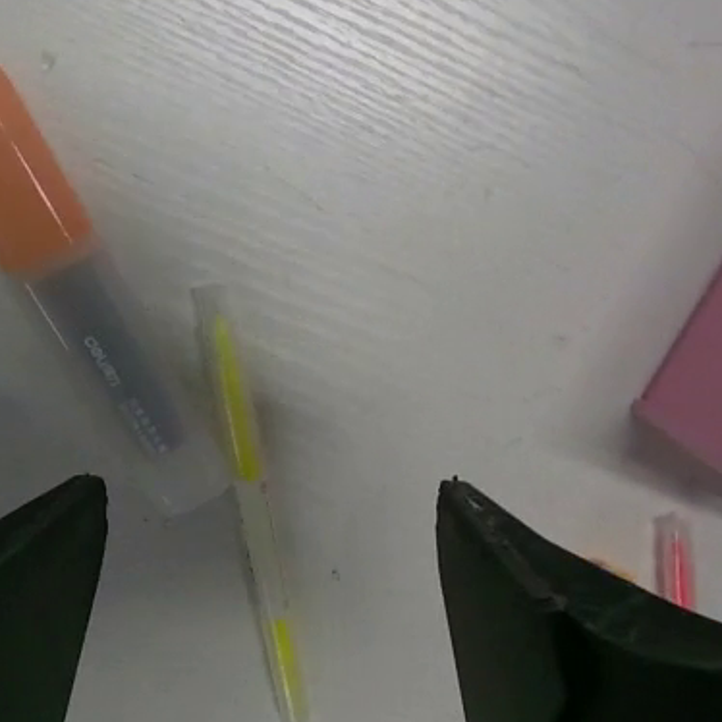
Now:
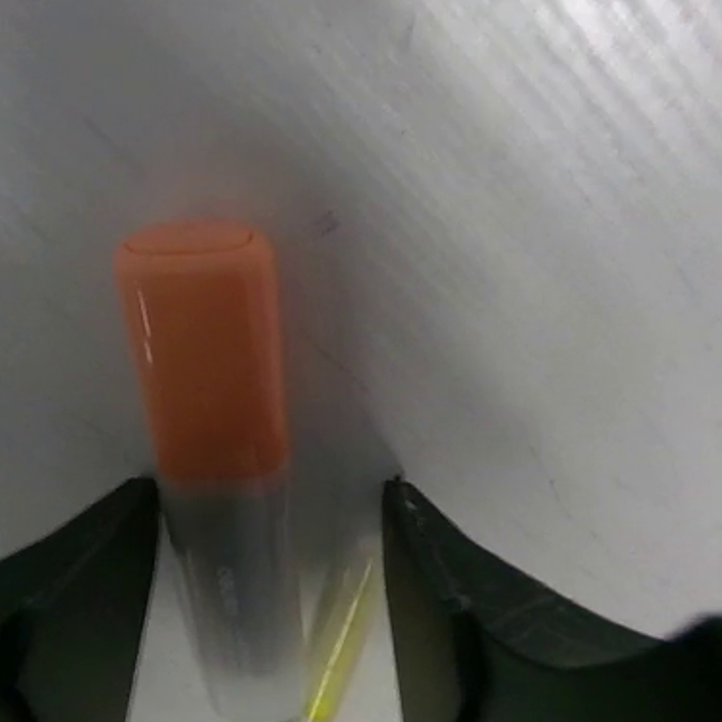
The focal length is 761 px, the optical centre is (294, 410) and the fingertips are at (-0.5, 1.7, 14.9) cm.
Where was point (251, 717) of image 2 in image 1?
[186, 495]
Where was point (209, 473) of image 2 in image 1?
[34, 254]
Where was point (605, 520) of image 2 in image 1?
[352, 200]
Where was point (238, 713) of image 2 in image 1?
[170, 493]
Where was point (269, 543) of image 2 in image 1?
[115, 303]
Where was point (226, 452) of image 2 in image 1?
[42, 227]
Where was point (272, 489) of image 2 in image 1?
[92, 251]
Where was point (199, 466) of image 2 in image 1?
[25, 250]
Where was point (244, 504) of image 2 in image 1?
[75, 270]
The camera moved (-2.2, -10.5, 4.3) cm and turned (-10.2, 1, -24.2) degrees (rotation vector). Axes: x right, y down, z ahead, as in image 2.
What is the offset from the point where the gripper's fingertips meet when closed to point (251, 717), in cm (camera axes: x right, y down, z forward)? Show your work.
In image 1: (186, 495)
Lens distortion: small
Without the rotation = (186, 495) rotated by (10.2, -1, 24.2) degrees = (175, 308)
Parallax in y = 308 - 717 = -409 px
Pixels from centre = 308 - 410 = -102 px
Depth = (focal length × move down - pixels from centre × move ahead) / parallax = (761 × (-10.5) - (-102) × 4.3) / (-409) = (-7990.5 - (-438.6)) / (-409) = -7551.9 / (-409) = 18.5 cm
Right of the camera = (x - centre x) × depth / focal length = (251 - 294) × 18.5 / 761 = -1.0 cm
Down from the camera = (y - centre y) × depth / focal length = (717 - 410) × 18.5 / 761 = 7.5 cm
From the fingertips = (right, down, depth) - fingertips = (-1.0, 7.5, 18.5) - (-0.5, 1.7, 14.9) = (-0.5, 5.8, 3.6) cm
Between the fingers? no
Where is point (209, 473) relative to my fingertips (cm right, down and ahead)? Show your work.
In image 1: (34, 254)
Lens distortion: small
Without the rotation = (34, 254) rotated by (10.2, -1, 24.2) degrees = (124, 3)
Parallax in y = 3 - 473 = -470 px
Pixels from centre = 3 - 410 = -407 px
Depth = (focal length × move down - pixels from centre × move ahead) / parallax = (761 × (-10.5) - (-407) × 4.3) / (-470) = (-7990.5 - (-1750.1)) / (-470) = -6240.4 / (-470) = 13.3 cm
Right of the camera = (x - centre x) × depth / focal length = (209 - 294) × 13.3 / 761 = -1.5 cm
Down from the camera = (y - centre y) × depth / focal length = (473 - 410) × 13.3 / 761 = 1.1 cm
From the fingertips = (right, down, depth) - fingertips = (-1.5, 1.1, 13.3) - (-0.5, 1.7, 14.9) = (-1.0, -0.6, -1.6) cm
Between the fingers? maybe
